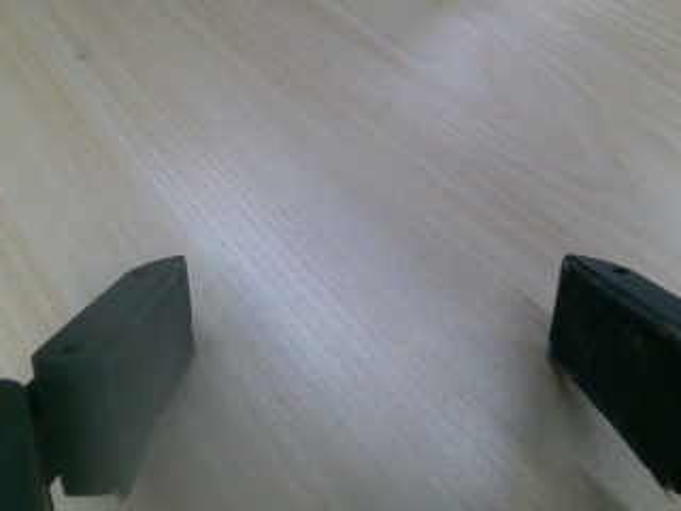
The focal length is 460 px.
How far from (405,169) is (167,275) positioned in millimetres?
71

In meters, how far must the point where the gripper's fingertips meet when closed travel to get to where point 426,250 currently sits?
0.018

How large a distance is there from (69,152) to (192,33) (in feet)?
0.193

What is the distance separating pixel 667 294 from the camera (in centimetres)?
7.5

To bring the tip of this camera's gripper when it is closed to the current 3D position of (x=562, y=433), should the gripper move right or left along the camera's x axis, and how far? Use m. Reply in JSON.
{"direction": "right", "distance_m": 0.039}

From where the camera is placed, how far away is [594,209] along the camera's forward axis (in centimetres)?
12.1

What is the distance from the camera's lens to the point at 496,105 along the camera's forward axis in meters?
0.139

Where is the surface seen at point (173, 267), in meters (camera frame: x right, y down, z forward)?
(-0.032, 0.002, 0.086)

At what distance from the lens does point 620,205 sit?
0.122 metres

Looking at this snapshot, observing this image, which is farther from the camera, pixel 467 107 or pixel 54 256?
pixel 467 107

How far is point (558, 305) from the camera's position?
89 mm

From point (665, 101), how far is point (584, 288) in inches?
3.74

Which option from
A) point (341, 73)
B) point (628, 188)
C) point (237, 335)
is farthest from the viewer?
point (341, 73)

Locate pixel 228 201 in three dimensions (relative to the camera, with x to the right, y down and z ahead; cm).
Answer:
(-3.0, -1.4, 12.1)

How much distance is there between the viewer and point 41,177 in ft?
0.407

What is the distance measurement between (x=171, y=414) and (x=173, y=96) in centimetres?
9.4

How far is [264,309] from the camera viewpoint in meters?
0.107

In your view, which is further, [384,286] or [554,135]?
[554,135]

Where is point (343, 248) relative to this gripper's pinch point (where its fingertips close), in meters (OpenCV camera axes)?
(-0.006, -0.010, 0.002)

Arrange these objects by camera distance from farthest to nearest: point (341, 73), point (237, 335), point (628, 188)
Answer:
point (341, 73) > point (628, 188) > point (237, 335)

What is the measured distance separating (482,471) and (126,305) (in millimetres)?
73

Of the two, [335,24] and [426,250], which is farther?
[335,24]

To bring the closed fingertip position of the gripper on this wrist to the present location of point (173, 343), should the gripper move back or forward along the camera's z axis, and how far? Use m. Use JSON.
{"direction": "back", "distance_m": 0.030}

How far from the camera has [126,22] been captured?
0.157m

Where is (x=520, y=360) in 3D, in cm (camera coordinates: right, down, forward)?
(3.9, 2.3, 10.2)

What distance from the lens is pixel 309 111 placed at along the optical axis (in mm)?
137

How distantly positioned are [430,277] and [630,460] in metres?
0.054
